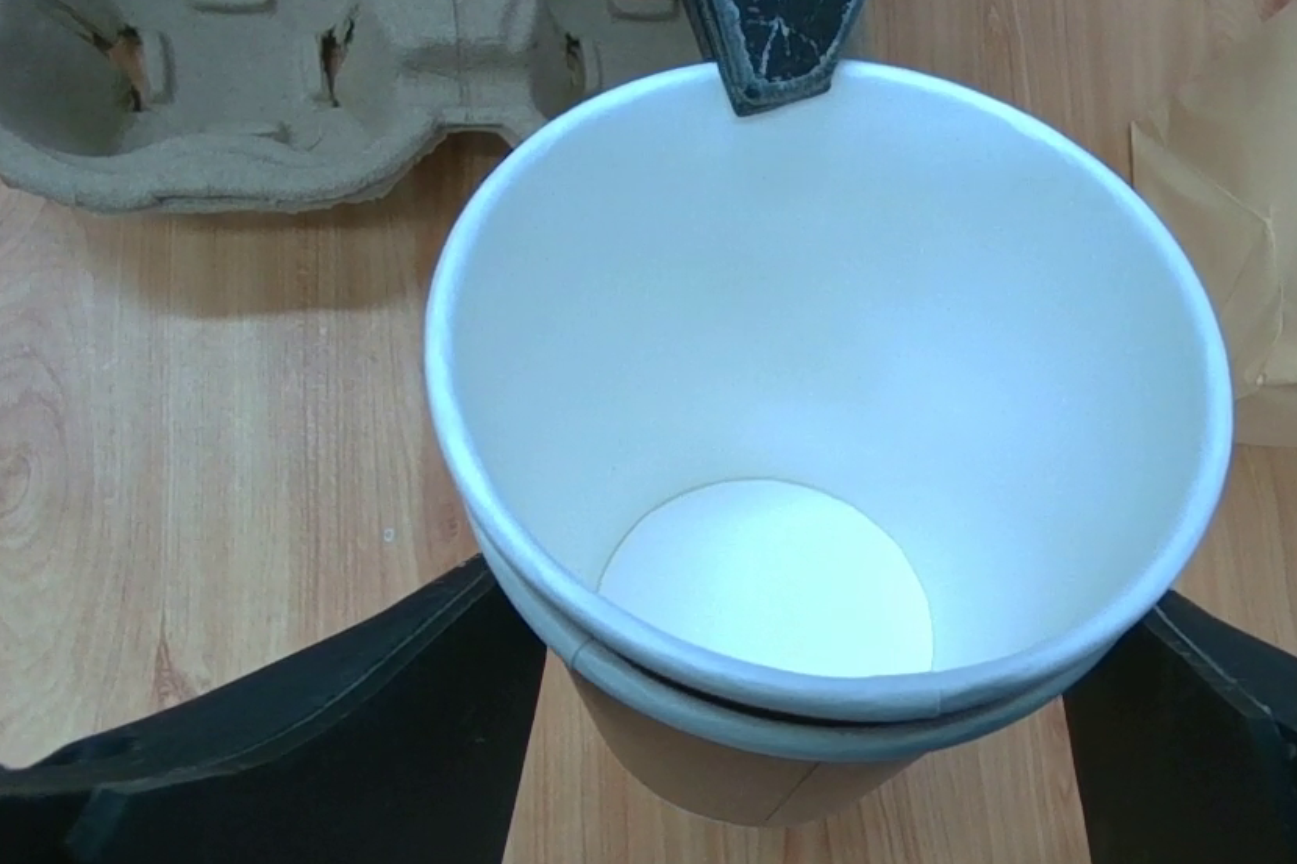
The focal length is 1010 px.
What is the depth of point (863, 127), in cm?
13.6
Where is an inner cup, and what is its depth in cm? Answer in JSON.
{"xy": [841, 341], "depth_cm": 15.7}
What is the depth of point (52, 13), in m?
0.223
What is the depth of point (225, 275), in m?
0.256
